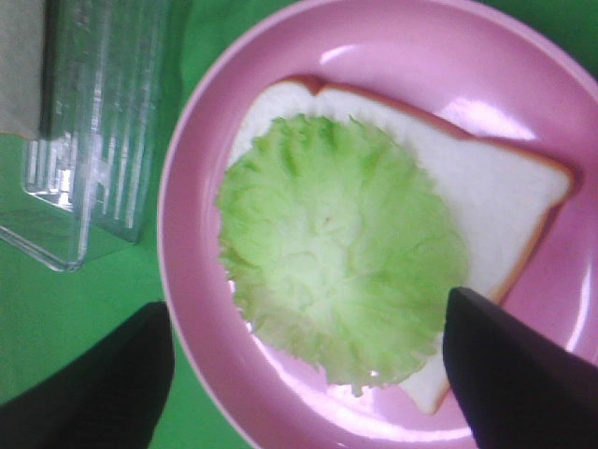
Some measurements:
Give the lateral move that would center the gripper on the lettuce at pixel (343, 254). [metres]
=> Around 0.019 metres to the right.
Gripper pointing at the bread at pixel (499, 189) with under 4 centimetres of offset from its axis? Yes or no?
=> no
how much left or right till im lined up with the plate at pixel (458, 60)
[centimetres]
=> Approximately 6.1 centimetres to the right.
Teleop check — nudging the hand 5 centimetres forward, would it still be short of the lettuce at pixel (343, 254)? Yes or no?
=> yes
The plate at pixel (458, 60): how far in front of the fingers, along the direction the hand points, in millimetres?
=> That'd be 79 millimetres.
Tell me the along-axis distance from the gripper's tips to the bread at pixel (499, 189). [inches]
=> Approximately 1.9 inches.
